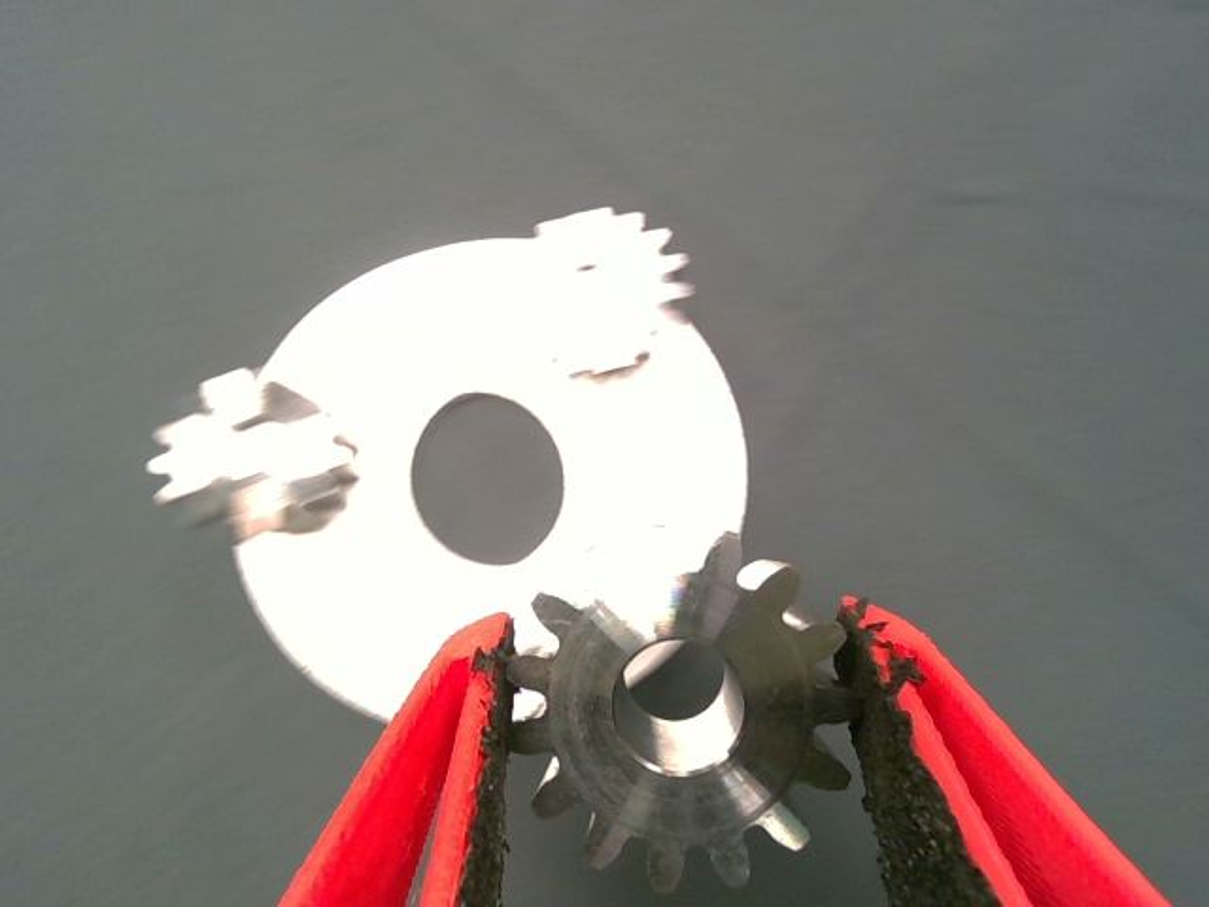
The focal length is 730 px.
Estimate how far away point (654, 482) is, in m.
0.208
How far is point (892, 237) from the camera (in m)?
0.223
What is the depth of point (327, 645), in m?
0.199
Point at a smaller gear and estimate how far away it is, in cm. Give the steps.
Pixel: (257, 462)
Edge pixels: (226, 518), (286, 387)
Span in pixels = √((286 - 226)² + (518 - 387)²) = 144 px
Real span ≈ 3.5 cm
Distance = focal length · real span / span in pixels = 730 · 3.5 / 144 = 17.7 cm
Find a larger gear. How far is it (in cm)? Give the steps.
Pixel: (690, 783)
Edge pixels: (548, 771), (824, 680)
Span in pixels = √((824 - 548)² + (771 - 680)²) = 291 px
Real span ≈ 3.5 cm
Distance = focal length · real span / span in pixels = 730 · 3.5 / 291 = 8.8 cm
